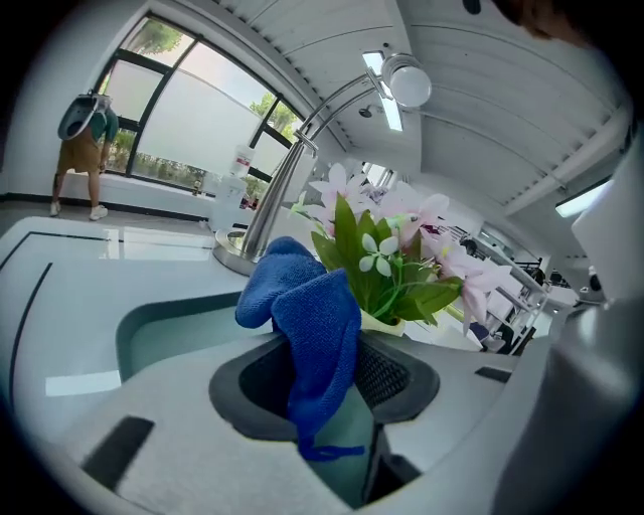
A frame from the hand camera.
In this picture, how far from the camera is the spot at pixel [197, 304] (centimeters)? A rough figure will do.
Close to 13 centimeters.
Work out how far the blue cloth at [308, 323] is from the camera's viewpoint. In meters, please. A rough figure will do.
Depth: 0.08 meters.
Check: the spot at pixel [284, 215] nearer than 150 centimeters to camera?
Yes.
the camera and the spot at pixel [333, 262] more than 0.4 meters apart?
No.
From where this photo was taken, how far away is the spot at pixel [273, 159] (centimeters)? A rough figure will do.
Somewhere near 266 centimeters.
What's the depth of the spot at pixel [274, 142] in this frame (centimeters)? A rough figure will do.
Estimated at 245 centimeters.
